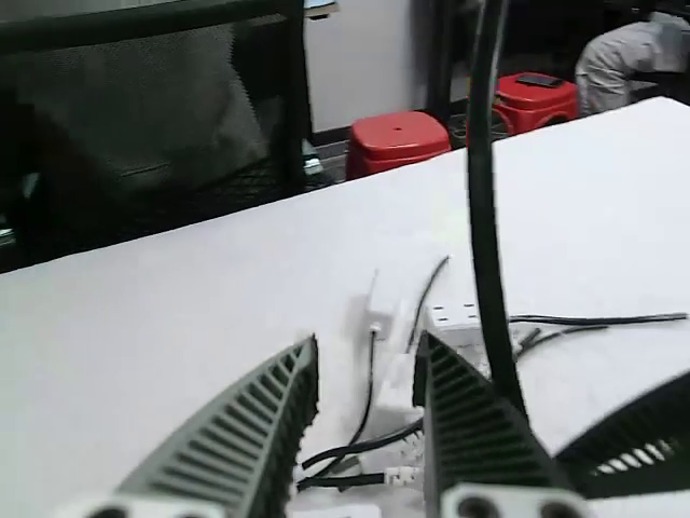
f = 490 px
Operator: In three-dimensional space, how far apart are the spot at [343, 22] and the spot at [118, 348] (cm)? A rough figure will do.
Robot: 161
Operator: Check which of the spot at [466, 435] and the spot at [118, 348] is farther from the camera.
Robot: spot at [118, 348]
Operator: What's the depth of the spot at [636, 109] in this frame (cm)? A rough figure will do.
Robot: 66
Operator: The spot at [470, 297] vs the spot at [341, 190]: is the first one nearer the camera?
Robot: yes
